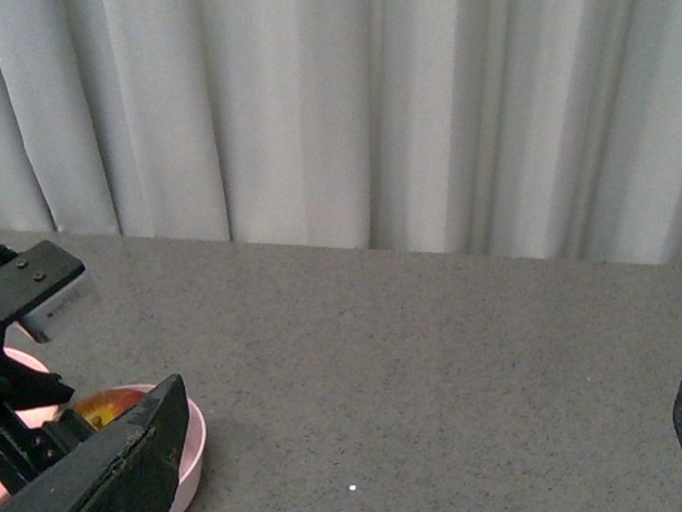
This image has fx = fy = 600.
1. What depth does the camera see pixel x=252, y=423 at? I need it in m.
0.488 m
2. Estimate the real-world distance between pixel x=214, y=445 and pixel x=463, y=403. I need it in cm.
20.5 cm
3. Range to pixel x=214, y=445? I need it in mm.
468 mm
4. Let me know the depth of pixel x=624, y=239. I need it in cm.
70.5 cm
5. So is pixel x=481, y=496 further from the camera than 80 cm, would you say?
No
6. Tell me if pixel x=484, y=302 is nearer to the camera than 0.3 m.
No
